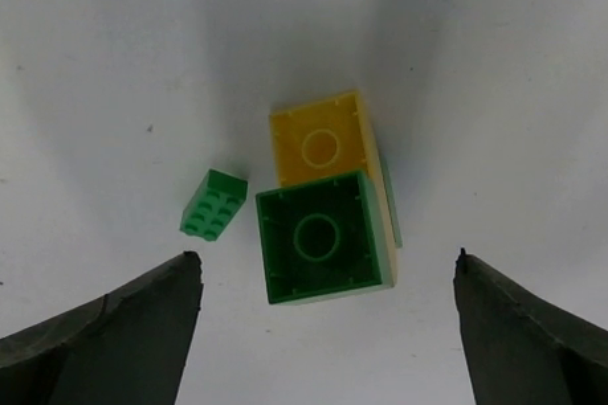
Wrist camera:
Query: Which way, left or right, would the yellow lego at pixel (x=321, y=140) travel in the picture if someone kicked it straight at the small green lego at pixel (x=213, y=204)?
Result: Left
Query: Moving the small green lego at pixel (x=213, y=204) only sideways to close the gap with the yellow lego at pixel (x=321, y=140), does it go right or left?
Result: Right
